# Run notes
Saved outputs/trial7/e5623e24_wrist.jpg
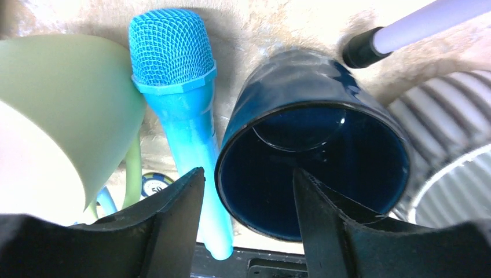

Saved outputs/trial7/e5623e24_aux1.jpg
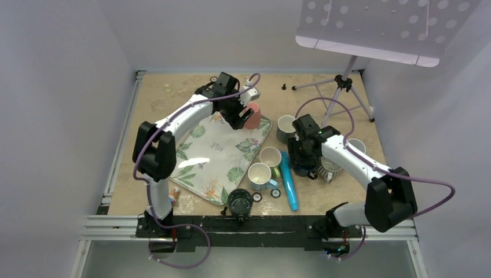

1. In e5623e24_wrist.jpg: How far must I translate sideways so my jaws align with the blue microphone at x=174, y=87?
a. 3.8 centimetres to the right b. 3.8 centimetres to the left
b.
